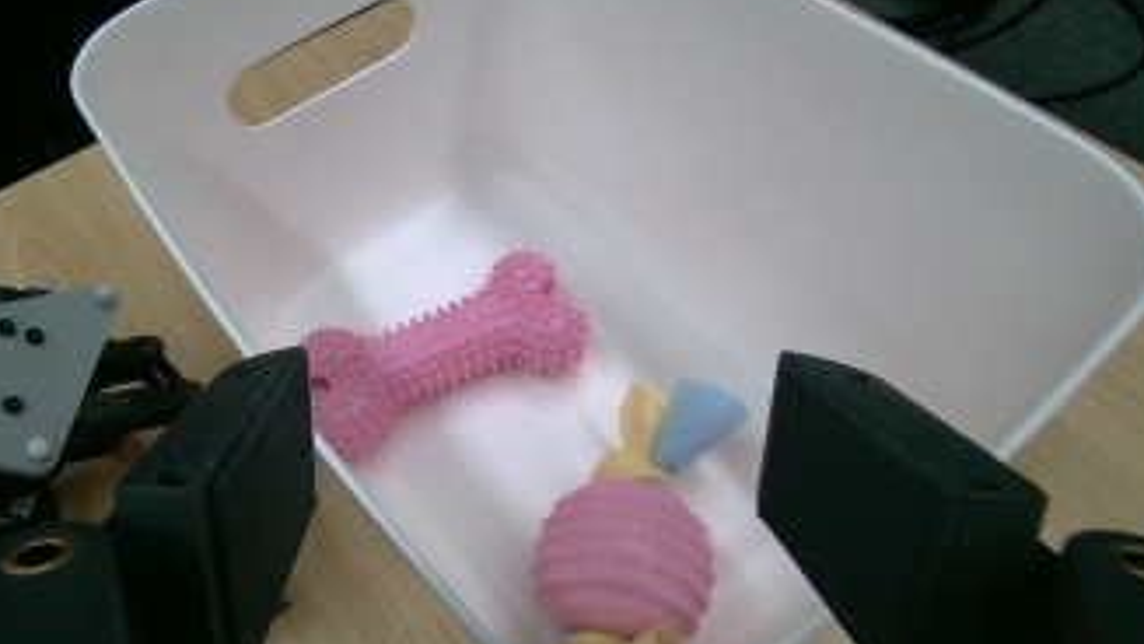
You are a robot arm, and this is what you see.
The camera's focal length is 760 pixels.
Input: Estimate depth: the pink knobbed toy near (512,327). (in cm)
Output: 30.4 centimeters.
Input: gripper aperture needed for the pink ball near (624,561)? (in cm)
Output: 5.4 centimeters.
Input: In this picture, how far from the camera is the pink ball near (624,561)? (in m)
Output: 0.223 meters.
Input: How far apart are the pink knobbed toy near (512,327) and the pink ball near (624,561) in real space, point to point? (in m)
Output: 0.114 meters.
